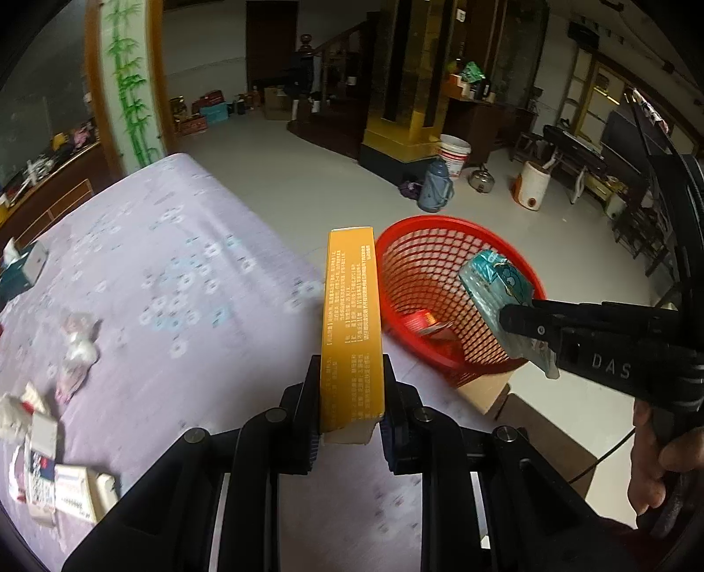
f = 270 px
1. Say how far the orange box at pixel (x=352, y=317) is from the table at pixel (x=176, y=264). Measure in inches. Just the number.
11.1
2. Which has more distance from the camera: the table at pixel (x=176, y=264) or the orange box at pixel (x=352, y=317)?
table
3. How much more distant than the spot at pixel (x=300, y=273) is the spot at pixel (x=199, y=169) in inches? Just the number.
7.1
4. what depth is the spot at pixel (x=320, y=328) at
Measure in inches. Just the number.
9.2
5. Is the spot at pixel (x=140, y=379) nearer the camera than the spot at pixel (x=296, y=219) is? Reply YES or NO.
YES
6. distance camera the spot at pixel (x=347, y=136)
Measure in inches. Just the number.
86.8
